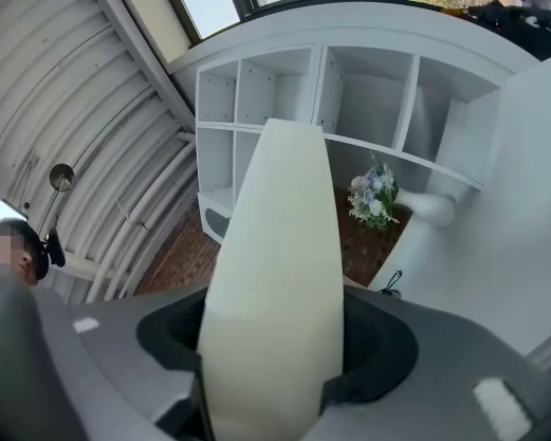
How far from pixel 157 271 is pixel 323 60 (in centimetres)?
185.9

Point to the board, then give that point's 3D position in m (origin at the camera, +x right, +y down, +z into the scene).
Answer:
[278,286], at (0.001, 0.030, 0.072)

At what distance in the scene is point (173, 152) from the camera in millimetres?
1479

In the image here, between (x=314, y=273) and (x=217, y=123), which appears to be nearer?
(x=314, y=273)

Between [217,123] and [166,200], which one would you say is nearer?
[217,123]

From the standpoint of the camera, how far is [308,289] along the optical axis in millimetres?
72

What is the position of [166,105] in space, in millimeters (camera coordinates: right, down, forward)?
(-1082, -1110, 1152)

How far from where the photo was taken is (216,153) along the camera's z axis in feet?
2.827

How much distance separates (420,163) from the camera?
28.7cm

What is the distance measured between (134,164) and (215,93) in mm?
1168

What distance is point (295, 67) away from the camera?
453 millimetres

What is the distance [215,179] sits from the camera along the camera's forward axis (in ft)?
3.074

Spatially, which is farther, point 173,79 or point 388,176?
point 173,79

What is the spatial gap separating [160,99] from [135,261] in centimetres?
159.2

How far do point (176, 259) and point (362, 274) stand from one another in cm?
148.0

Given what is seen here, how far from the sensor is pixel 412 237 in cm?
53.1

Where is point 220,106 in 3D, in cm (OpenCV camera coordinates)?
(-30.3, -61.8, 71.8)

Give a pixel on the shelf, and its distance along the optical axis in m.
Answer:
(357, 107), 0.530 m

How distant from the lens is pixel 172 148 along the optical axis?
4.756 ft
